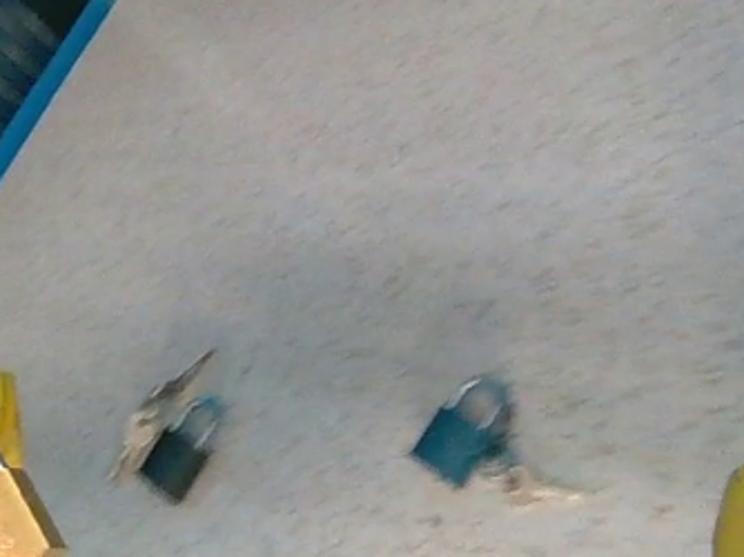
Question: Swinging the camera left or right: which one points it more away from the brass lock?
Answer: right

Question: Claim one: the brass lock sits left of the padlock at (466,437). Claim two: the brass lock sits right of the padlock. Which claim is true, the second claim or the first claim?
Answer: the first claim

